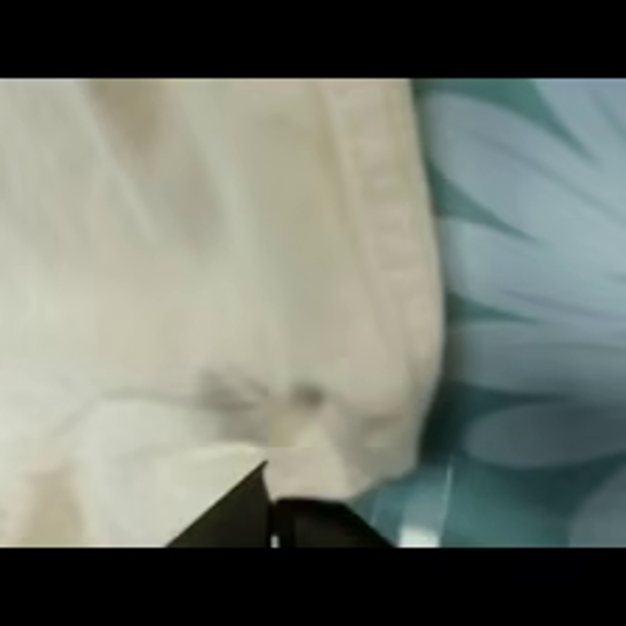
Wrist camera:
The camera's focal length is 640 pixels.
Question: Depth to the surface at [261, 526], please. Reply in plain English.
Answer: 14.7 cm, roughly.

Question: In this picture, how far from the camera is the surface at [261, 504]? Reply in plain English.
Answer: 16.0 cm or so.

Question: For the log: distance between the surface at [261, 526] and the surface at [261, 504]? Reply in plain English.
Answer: Approximately 1.3 cm.

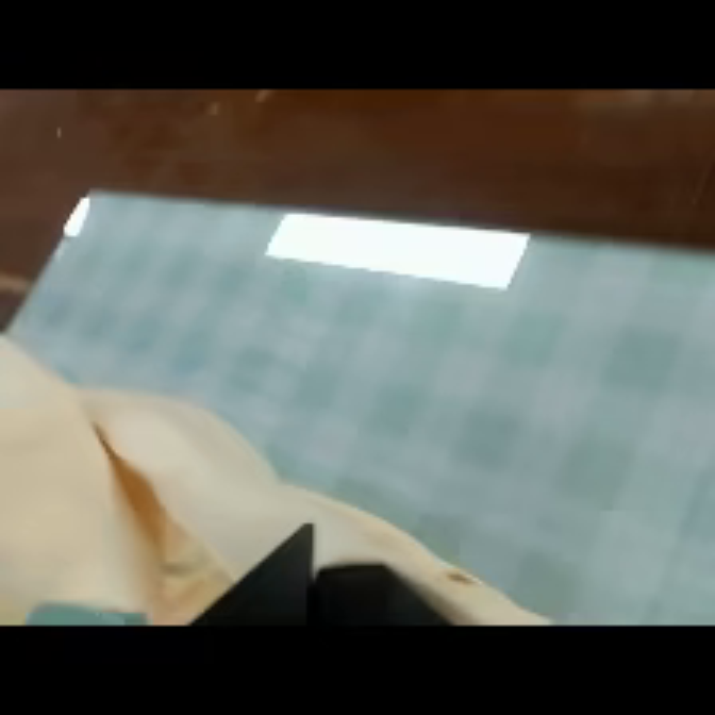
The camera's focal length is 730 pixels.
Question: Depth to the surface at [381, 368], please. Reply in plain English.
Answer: 56.0 cm, roughly.

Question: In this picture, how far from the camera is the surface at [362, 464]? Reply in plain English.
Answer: 53.3 cm or so.

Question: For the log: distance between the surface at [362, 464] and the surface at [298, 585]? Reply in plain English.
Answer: Approximately 38.3 cm.

